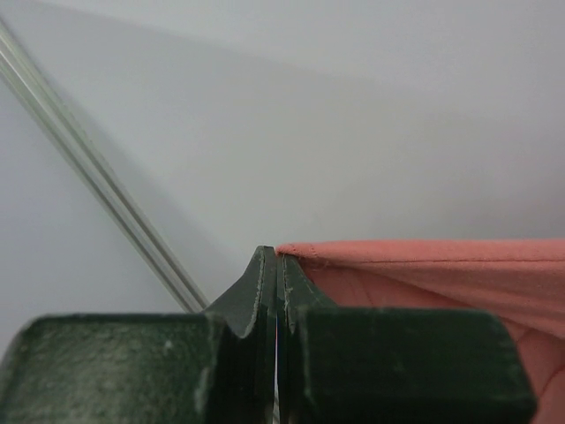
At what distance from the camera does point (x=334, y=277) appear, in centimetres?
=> 16.8 centimetres
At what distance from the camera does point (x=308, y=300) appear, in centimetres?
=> 8.9 centimetres
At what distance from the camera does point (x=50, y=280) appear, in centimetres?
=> 45.6 centimetres
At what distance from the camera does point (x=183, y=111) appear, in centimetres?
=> 40.9 centimetres
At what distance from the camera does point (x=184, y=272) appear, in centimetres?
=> 55.8 centimetres
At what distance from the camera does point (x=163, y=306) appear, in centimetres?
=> 54.7 centimetres
